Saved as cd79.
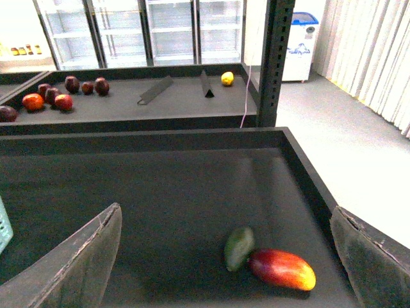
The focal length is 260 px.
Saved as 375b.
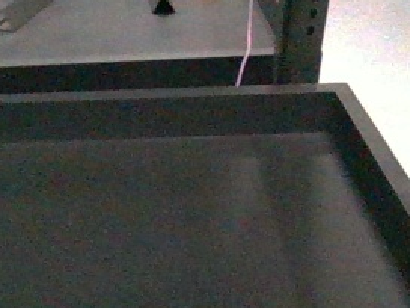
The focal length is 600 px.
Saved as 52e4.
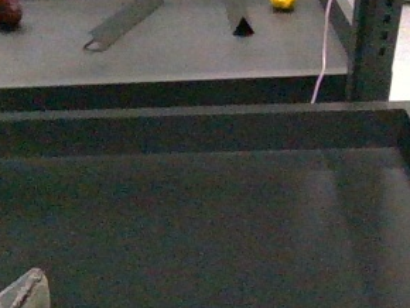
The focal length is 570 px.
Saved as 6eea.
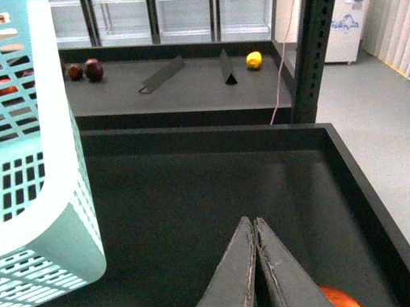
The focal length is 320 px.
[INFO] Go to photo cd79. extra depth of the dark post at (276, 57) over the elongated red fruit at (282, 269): 30.3 centimetres.
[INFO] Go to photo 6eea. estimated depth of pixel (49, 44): 24.4 centimetres.
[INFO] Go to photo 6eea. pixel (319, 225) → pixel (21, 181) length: 52.4 centimetres.
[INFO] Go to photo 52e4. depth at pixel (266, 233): 72.8 centimetres.
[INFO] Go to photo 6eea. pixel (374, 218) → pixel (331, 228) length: 8.3 centimetres.
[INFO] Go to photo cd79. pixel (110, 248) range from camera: 8.9 centimetres.
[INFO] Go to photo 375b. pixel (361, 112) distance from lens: 85.2 centimetres.
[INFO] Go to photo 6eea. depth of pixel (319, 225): 63.9 centimetres.
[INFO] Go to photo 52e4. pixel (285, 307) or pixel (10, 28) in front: Pixel (285, 307).
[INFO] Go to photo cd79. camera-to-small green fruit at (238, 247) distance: 50.6 centimetres.
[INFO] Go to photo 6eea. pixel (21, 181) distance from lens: 40.8 centimetres.
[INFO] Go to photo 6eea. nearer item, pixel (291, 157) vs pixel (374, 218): Pixel (374, 218).
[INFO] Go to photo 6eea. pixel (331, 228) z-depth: 62.6 centimetres.
